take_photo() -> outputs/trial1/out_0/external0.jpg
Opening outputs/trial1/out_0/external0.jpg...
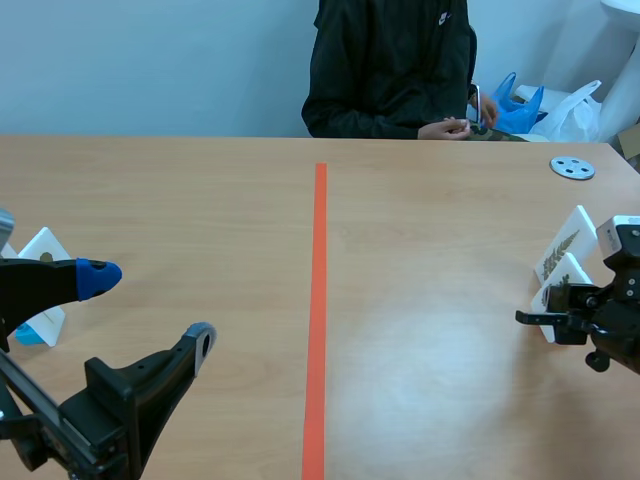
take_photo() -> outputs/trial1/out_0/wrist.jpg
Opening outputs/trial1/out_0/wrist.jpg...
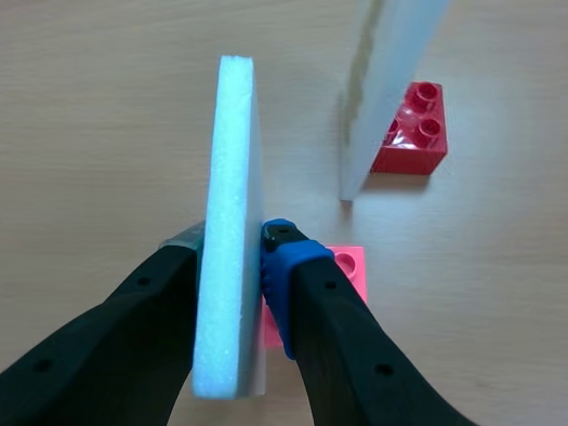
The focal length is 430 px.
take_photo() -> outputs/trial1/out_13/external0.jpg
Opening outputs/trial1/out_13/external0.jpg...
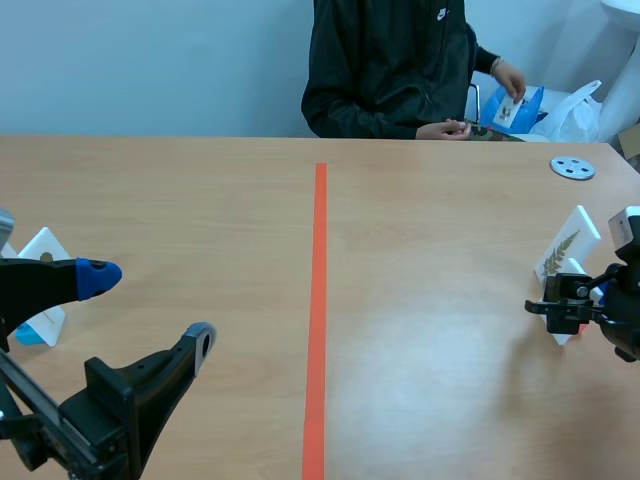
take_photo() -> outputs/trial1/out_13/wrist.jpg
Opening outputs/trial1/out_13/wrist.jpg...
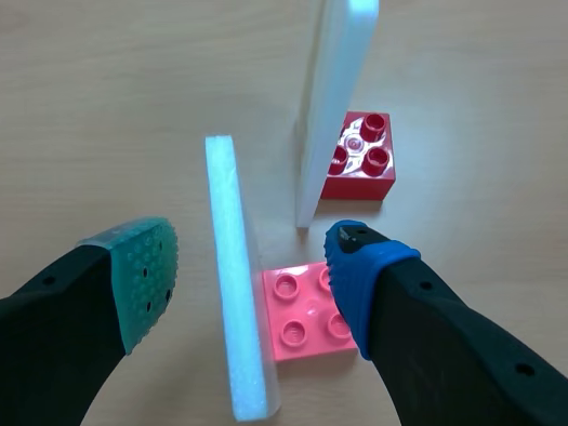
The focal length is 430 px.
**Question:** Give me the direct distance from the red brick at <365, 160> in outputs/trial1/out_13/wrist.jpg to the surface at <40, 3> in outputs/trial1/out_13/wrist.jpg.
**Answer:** Around 19.8 cm

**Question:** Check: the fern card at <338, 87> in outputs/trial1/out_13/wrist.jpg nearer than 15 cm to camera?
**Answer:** Yes

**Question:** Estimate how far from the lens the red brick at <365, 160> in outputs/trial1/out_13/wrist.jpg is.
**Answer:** Around 16.6 cm

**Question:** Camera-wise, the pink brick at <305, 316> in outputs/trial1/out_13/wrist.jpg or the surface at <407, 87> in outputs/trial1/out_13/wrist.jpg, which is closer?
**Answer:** The pink brick at <305, 316> in outputs/trial1/out_13/wrist.jpg

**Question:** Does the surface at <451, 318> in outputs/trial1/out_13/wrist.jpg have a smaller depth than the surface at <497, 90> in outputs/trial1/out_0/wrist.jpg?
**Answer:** Yes

